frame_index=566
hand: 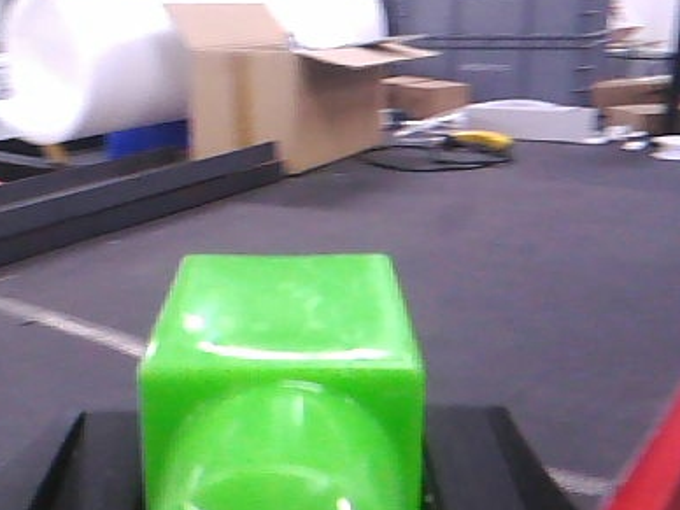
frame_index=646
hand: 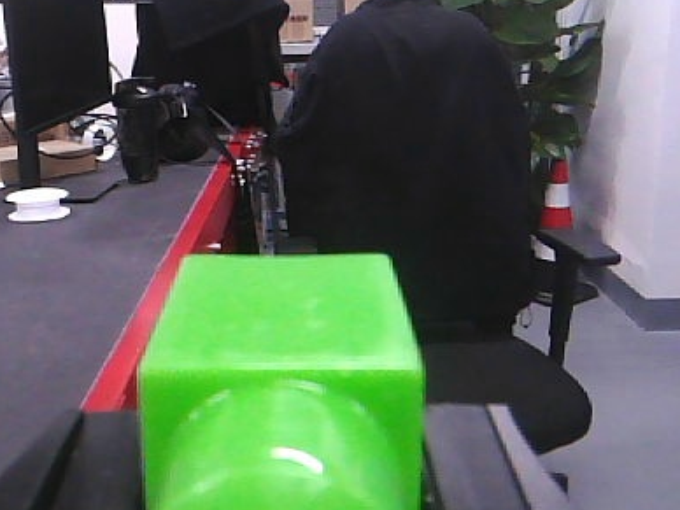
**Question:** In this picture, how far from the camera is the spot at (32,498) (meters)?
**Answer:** The camera is 0.09 metres from the spot at (32,498).

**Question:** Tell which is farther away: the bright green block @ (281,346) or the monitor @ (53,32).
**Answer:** The monitor, it's more distant.

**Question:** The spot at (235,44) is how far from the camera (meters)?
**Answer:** 2.45 metres or so.

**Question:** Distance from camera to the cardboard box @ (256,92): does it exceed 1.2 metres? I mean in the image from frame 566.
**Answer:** yes

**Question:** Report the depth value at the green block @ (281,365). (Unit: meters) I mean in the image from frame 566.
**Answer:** It's roughly 0.10 metres from the lens.

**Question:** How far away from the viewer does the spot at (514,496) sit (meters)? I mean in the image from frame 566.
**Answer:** It's about 0.10 metres away.

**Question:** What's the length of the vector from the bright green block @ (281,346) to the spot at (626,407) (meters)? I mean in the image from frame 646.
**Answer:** Approximately 2.60 metres.

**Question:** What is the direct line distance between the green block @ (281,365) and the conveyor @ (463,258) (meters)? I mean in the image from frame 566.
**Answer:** roughly 1.15 metres

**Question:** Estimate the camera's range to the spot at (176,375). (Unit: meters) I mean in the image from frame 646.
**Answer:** That's 0.09 metres.

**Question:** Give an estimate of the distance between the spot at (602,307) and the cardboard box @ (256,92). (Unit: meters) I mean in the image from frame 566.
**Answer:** That's roughly 0.83 metres.

